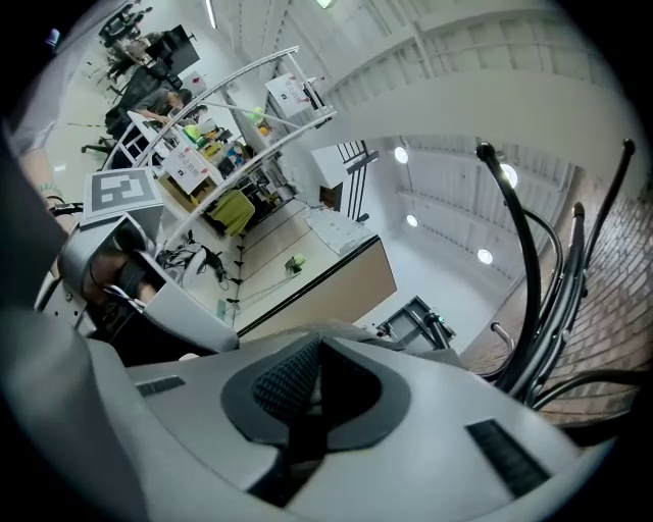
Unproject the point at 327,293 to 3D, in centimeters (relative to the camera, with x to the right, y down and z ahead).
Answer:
(3.6, 31.4, 141.0)

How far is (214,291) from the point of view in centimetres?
156.2

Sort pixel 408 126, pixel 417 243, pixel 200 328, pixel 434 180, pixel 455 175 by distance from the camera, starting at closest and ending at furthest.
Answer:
pixel 200 328 < pixel 408 126 < pixel 455 175 < pixel 434 180 < pixel 417 243

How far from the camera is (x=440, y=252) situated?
4737 mm

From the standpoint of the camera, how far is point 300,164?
3622 millimetres

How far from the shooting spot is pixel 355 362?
0.234ft

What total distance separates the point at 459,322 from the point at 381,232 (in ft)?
13.137

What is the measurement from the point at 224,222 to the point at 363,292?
2481 millimetres

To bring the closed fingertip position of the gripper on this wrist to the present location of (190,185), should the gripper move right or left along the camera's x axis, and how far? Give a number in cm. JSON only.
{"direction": "left", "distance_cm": 87.5}

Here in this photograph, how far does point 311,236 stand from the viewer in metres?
1.903

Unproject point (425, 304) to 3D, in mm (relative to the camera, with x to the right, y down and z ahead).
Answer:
(3185, 1393, 4150)

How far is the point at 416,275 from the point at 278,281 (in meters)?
4.908

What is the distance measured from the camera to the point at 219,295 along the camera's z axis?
1.596m

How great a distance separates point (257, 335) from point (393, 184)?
580.9 centimetres

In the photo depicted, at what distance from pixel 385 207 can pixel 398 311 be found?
3624 mm

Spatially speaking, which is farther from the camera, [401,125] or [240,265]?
[240,265]

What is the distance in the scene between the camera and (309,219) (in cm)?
224.9

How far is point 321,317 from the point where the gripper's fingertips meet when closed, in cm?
154.0

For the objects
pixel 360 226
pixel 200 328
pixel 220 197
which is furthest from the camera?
pixel 220 197

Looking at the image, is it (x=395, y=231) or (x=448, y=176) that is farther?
(x=395, y=231)

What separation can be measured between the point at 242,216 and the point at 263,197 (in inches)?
66.38

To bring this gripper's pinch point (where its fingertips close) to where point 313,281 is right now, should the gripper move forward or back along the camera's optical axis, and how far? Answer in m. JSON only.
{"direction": "forward", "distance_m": 1.248}

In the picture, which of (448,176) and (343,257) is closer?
(343,257)

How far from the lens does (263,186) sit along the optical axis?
3.704 metres

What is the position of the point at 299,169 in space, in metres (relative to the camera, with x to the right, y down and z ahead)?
(-0.618, -2.354, 3.677)

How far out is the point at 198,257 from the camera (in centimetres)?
116.4

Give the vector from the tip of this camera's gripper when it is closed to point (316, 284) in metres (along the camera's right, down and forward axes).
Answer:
(-0.049, 0.172, 1.234)
